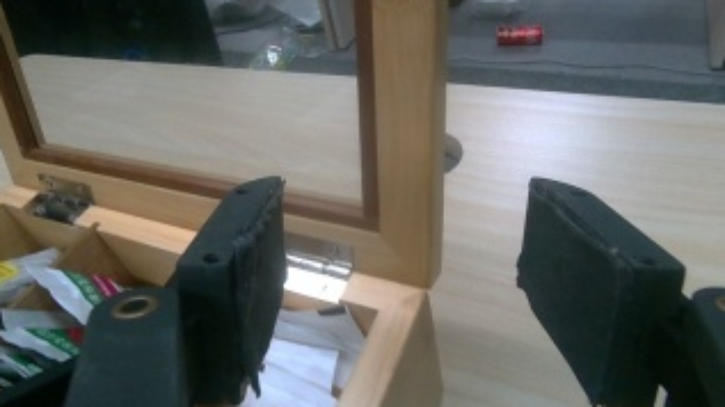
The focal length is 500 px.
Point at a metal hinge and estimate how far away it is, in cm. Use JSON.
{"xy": [65, 197], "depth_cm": 23.7}
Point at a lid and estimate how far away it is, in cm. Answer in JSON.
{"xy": [117, 122], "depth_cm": 21.8}
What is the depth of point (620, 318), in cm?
7.0
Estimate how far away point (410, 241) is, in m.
0.159
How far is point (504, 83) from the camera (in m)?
1.456
